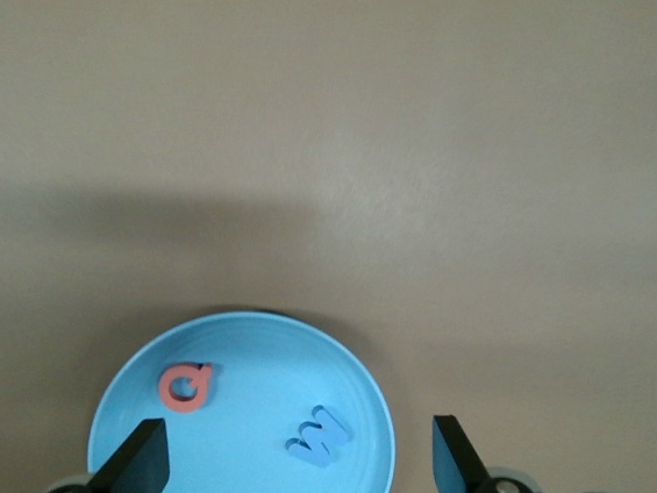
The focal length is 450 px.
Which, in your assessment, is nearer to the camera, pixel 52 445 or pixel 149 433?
pixel 149 433

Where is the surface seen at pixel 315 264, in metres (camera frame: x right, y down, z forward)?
(-0.009, 0.012, 0.305)

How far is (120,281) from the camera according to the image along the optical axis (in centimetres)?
29.5

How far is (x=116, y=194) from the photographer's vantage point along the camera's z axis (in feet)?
0.954

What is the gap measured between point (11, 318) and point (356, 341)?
228 mm

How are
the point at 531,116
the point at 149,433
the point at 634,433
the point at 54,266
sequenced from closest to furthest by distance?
1. the point at 149,433
2. the point at 54,266
3. the point at 531,116
4. the point at 634,433

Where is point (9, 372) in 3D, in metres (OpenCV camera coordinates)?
(-0.210, 0.083, 0.292)

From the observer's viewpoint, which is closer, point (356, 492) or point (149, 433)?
point (149, 433)

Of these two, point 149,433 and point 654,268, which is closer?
point 149,433

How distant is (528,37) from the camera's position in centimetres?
30.8

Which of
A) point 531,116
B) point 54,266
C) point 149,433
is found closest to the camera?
point 149,433

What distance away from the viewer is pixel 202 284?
0.299m

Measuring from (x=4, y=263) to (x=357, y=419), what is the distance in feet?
0.832

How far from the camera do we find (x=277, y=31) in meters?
0.293

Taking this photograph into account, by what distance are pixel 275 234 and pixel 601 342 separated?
0.253 metres

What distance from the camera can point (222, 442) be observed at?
30.3 centimetres

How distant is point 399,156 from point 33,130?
0.235 metres

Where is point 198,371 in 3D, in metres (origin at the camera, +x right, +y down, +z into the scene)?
(-0.085, 0.082, 0.291)

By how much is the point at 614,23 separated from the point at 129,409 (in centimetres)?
41.9

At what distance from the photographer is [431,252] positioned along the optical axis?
0.312m

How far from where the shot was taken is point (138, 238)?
0.294m

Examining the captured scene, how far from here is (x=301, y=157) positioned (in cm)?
30.0

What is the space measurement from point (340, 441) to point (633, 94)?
12.52 inches
